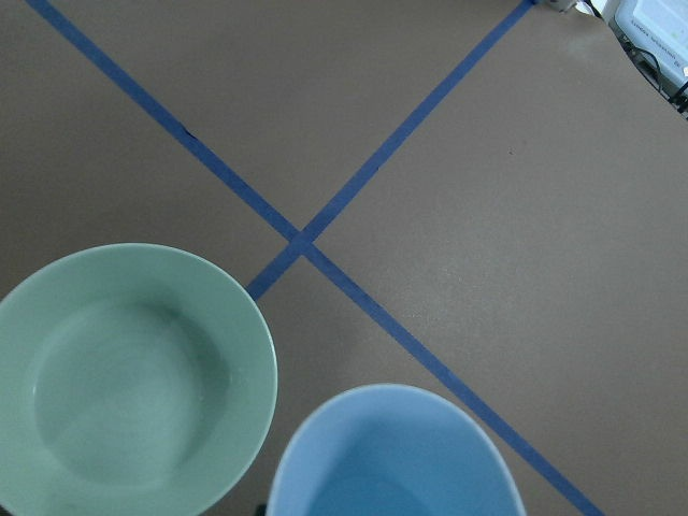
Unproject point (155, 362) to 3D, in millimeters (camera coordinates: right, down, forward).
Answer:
(-93, 53, 245)

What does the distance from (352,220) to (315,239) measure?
2.9 cm

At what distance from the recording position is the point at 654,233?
0.425 metres

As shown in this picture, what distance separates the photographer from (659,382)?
37.0 cm

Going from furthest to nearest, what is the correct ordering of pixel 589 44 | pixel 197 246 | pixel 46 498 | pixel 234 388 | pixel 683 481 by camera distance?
pixel 589 44, pixel 683 481, pixel 197 246, pixel 234 388, pixel 46 498

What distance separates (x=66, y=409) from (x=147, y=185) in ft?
0.402

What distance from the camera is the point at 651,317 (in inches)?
15.33

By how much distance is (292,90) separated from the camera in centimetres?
33.6

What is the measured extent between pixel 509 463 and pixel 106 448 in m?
0.226

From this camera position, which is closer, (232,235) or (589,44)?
(232,235)

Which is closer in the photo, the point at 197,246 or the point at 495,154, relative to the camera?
the point at 197,246

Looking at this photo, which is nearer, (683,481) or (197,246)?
(197,246)

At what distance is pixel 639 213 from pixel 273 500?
1.325 feet

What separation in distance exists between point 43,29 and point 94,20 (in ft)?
0.094

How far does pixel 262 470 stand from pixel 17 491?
0.106 metres

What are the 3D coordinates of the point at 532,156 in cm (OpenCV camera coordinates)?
(15.2, -8.1, 40.1)

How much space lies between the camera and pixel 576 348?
351 mm

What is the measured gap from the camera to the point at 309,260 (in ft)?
0.979

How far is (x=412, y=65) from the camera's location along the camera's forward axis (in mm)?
386

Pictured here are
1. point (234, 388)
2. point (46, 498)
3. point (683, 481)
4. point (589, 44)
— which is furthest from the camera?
point (589, 44)

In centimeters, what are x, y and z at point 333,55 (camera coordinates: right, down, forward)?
(-0.8, -14.6, 36.0)

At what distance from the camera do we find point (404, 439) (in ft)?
0.598

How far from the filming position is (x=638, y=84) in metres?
0.491
